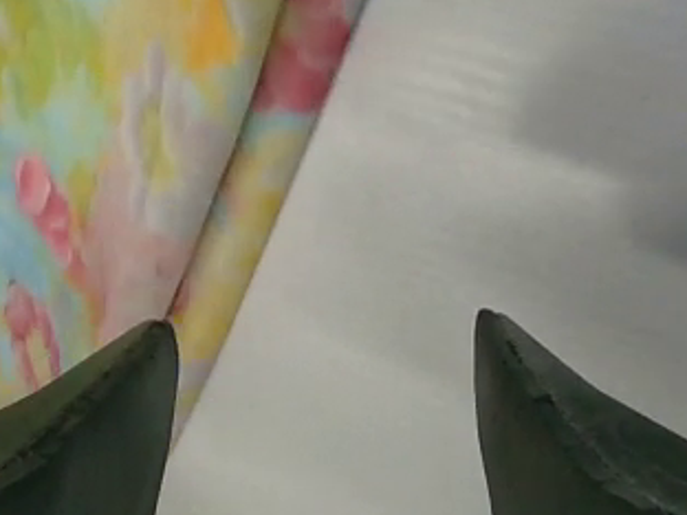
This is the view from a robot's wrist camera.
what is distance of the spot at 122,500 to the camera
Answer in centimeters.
11.1 centimeters, roughly.

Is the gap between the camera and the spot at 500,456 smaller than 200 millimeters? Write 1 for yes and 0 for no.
1

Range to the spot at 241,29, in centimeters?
The camera is 17.2 centimeters from the spot at 241,29.

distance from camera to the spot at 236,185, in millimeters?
Around 198 millimeters.

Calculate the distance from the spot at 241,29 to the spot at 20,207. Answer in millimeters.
They're about 126 millimeters apart.

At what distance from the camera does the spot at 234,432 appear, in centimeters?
24.1 centimeters from the camera.

